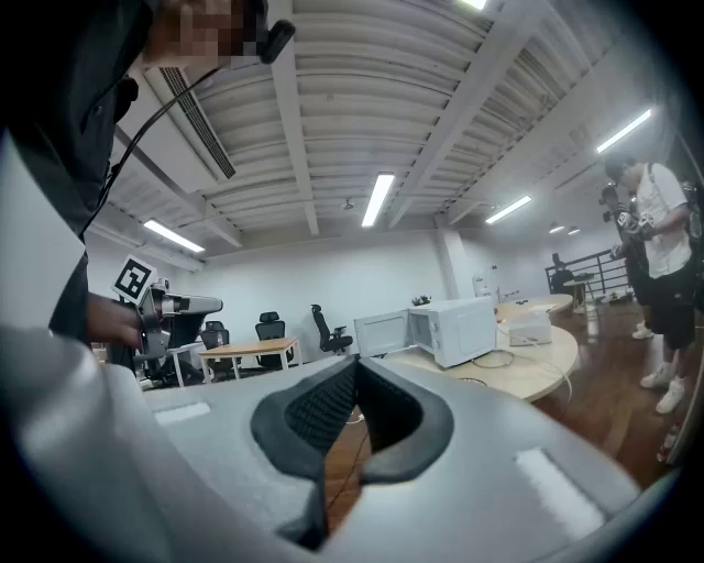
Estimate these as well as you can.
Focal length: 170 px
Query: Give me the depth of the spot at pixel (333, 142). Give it in m.
Result: 1.58
Query: Need to know the nearer one: the microwave @ (457, 327) or the spot at pixel (298, 262).
Result: microwave @ (457, 327)
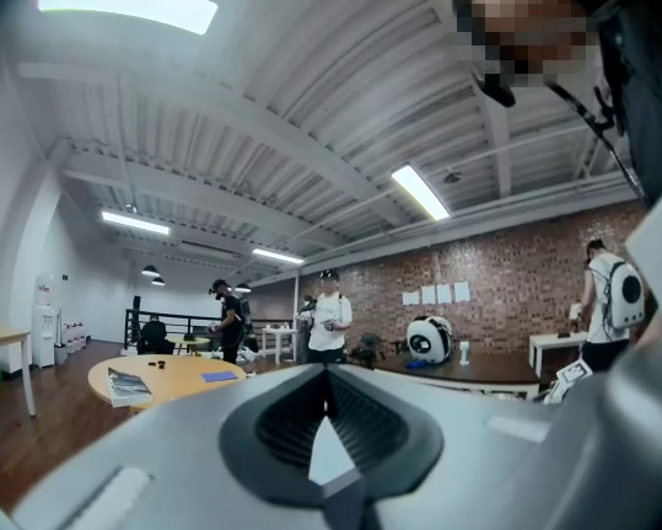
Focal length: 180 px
Query: Give me the depth of the oval wooden table @ (171, 378). Give it in m.
Result: 0.72
Query: Need to know the nearer one: the spot at pixel (407, 252) or the spot at pixel (292, 292).
Result: spot at pixel (407, 252)
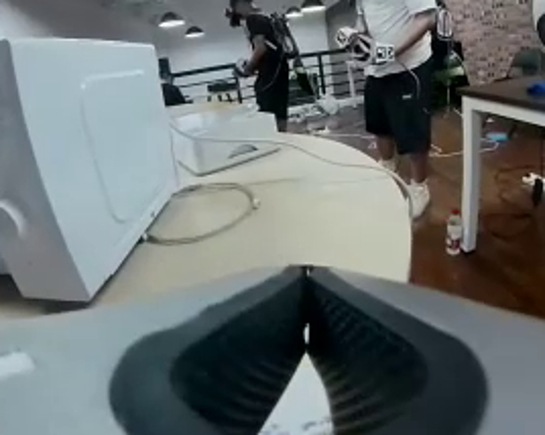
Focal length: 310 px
Query: Give me the depth of the spot at pixel (369, 238). Give it in m.
Result: 0.32
Query: Need to know the nearer one: the spot at pixel (426, 86) or the spot at pixel (470, 21).
Result: spot at pixel (426, 86)
